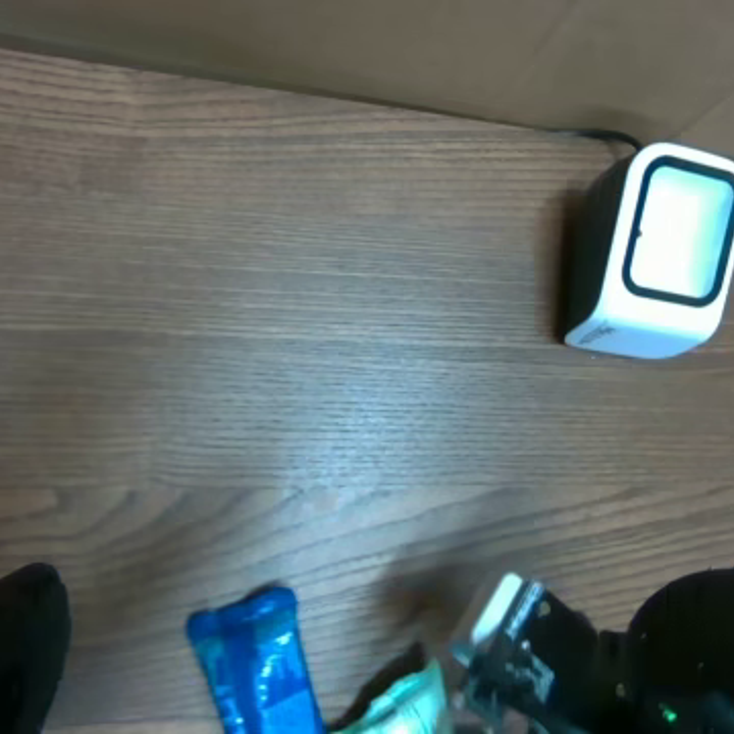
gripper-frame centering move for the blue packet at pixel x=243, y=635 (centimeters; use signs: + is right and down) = [-9, 22]
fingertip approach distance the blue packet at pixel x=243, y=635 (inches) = 8
